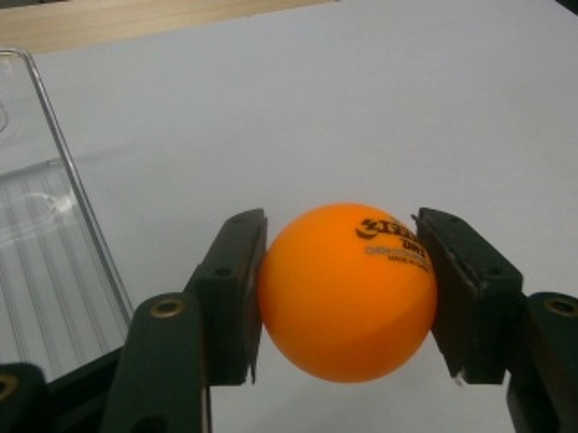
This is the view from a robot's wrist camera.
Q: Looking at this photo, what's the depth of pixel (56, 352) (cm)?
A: 18.2 cm.
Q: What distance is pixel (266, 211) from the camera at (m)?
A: 0.242 m.
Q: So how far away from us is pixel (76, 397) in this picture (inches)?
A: 2.5 in.
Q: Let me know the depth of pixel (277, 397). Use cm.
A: 18.4 cm.
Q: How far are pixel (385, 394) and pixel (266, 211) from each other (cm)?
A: 12.1 cm.
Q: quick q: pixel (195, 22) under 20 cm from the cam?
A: No.
